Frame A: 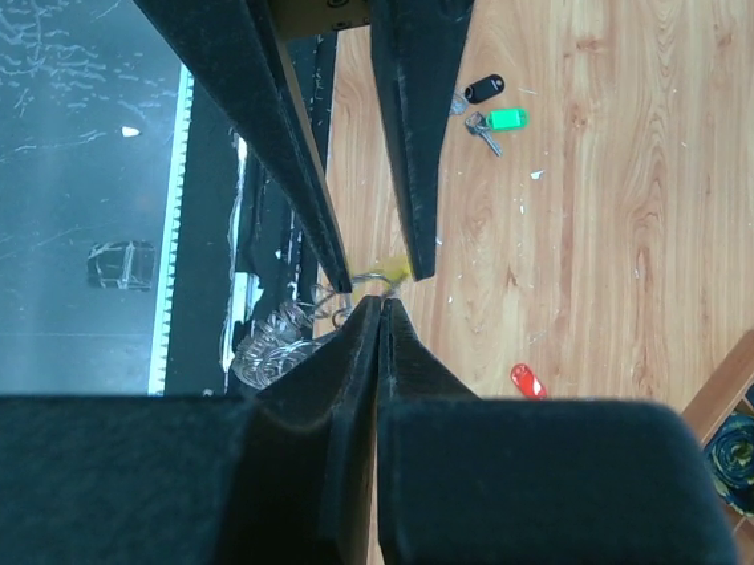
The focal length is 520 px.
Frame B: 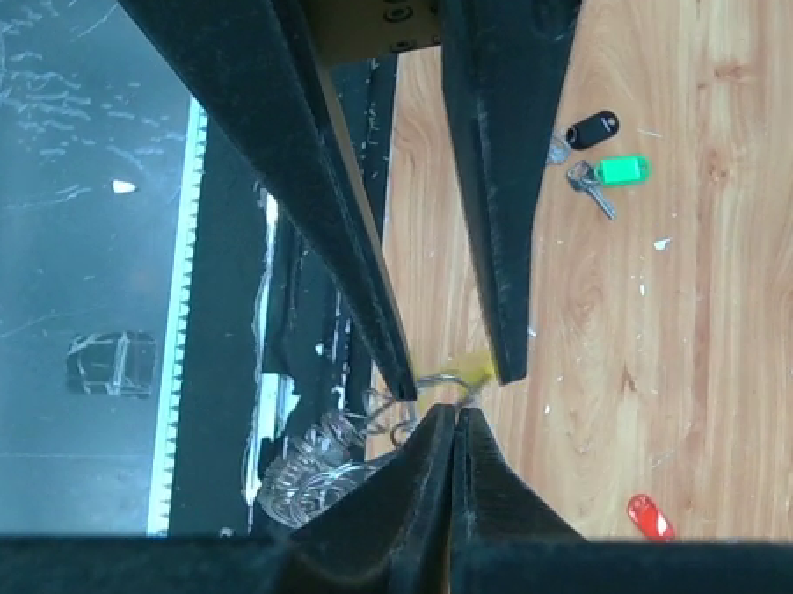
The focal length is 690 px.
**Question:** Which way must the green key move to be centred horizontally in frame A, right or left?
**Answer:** Left.

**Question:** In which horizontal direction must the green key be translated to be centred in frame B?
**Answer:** Left.

